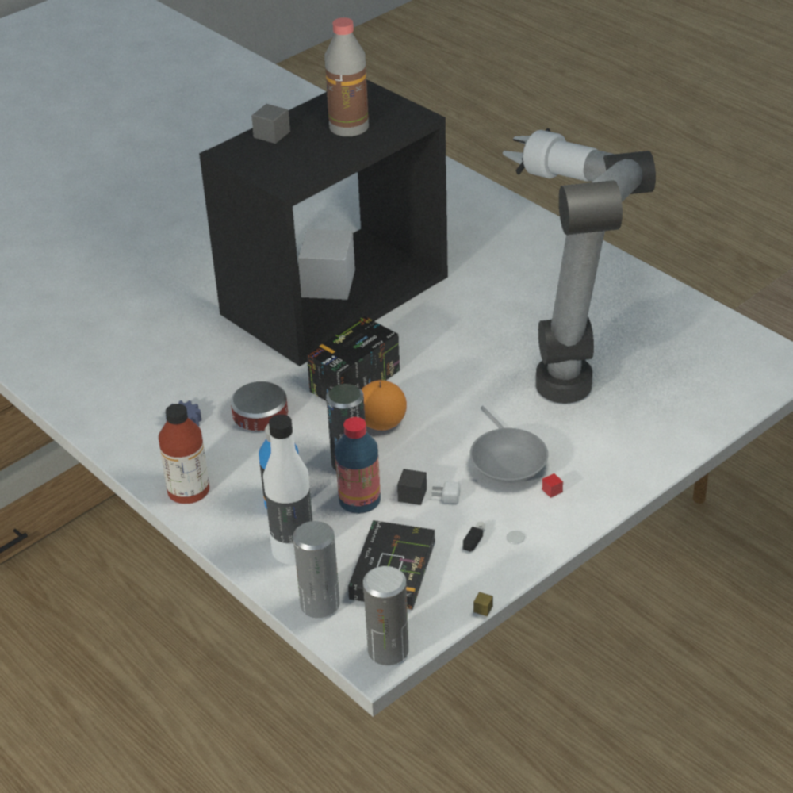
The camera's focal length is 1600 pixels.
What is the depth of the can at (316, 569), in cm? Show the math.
Real size ≈ 5.1 cm
Opposite edges: (297, 571), (336, 567)
Size in the image = √((336 - 297)² + (571 - 567)²) = 39 px
Depth = focal length × real size / size in the image = 1600 × 5.1 / 39 = 209.2 cm
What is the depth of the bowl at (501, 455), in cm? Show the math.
Real size ≈ 11.3 cm
Opposite edges: (469, 455), (548, 455)
Size in the image = 548 - 469 = 79 px
Depth = focal length × real size / size in the image = 1600 × 11.3 / 79 = 228.9 cm
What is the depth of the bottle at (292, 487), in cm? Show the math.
Real size ≈ 5.9 cm
Opposite edges: (264, 491), (309, 486)
Size in the image = √((309 - 264)² + (491 - 486)²) = 45 px
Depth = focal length × real size / size in the image = 1600 × 5.9 / 45 = 209.8 cm
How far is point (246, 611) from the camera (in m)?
3.311
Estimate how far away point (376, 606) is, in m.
1.974
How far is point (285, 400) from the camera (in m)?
2.411
